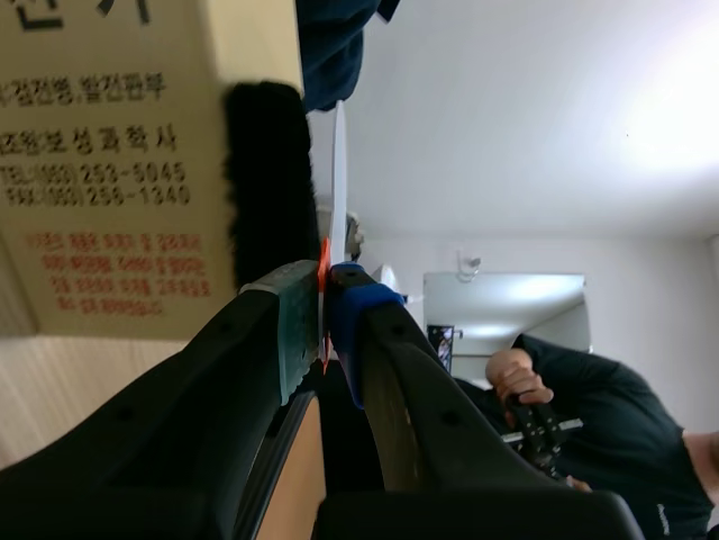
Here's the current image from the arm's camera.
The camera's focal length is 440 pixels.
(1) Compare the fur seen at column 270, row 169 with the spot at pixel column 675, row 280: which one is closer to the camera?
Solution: the fur seen at column 270, row 169
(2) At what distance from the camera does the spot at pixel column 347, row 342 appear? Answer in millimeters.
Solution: about 98 mm
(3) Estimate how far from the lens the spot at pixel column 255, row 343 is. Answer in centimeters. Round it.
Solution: about 8 cm
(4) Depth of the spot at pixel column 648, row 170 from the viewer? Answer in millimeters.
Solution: about 1693 mm
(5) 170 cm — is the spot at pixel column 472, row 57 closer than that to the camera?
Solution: yes
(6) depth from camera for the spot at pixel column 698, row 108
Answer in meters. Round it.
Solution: about 1.34 m
